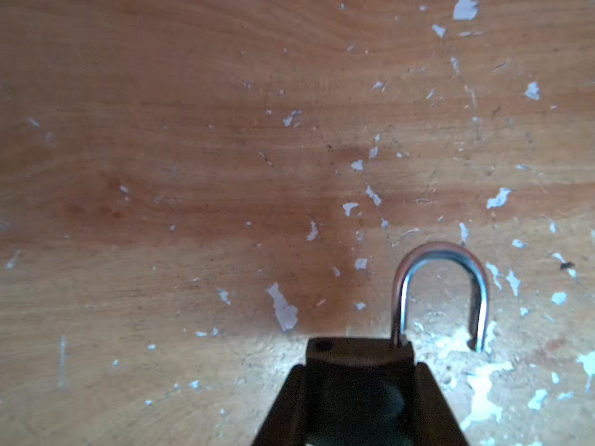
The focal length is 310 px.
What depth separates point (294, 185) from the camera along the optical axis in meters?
0.131

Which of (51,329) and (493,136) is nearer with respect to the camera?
(493,136)

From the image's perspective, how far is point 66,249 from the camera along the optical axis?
0.485ft

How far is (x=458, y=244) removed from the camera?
123mm

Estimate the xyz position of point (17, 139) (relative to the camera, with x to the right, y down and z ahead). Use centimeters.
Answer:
(-10.9, -3.2, 14.6)

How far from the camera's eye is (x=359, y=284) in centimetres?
13.1

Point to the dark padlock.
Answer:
(358,397)

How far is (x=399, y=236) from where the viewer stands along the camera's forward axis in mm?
126

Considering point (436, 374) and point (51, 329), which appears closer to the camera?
point (436, 374)

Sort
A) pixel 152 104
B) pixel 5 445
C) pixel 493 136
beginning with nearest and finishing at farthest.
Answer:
pixel 493 136 → pixel 152 104 → pixel 5 445

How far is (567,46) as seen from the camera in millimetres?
107

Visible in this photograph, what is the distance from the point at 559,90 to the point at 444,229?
7.4 centimetres

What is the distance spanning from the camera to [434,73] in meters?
0.117

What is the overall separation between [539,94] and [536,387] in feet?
0.396

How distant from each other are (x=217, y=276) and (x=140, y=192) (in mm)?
45

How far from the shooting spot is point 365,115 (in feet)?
0.404

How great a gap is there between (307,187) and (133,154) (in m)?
0.072

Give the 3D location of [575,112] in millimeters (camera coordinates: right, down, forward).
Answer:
(119, -44, 109)
